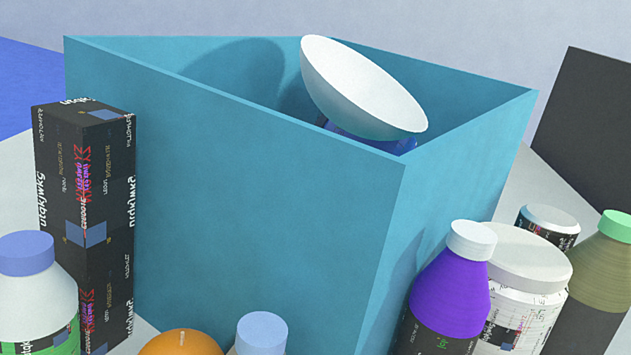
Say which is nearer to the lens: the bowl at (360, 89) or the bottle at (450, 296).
the bottle
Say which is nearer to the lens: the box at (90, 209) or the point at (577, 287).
the box at (90, 209)
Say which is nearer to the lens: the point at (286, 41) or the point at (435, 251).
the point at (435, 251)
